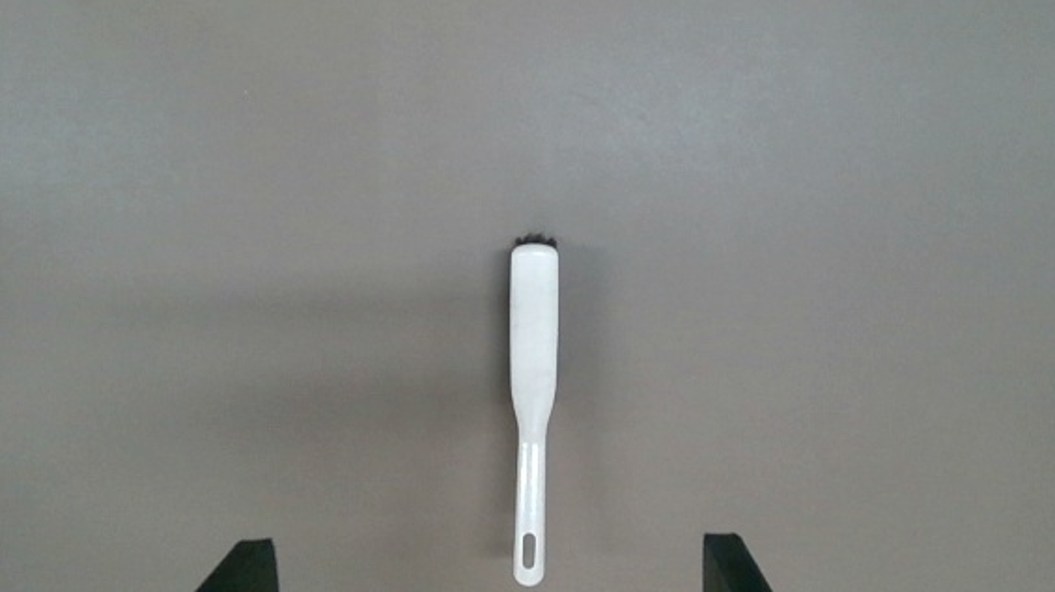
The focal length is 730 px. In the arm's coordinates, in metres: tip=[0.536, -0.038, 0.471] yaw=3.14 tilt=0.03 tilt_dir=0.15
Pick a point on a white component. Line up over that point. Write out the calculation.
White component: pixel (536, 262)
Where the gripper would land: (534, 294)
Offset right in the picture: about 0.003 m
Offset up in the picture: about 0.027 m
Picture right, in the arm's axes = (cos(yaw), sin(yaw)) = (cos(3.14), sin(3.14)) = (-1.000, 0.002)
Picture up, in the arm's axes = (-sin(yaw), cos(yaw)) = (-0.002, -1.000)
Move = offset right * picture right + offset up * picture up = 0.003 * (-1.000, 0.002) + 0.027 * (-0.002, -1.000) = (-0.003, -0.027) m
Target = tip + move = (0.536, -0.038) + (-0.003, -0.027) = (0.533, -0.065) m
Length of the move = sqrt((-0.003)^2 + (-0.027)^2) = 0.027 m
Lined up before the move (within 0.02 m)? 0.027 >= 0.02, so no
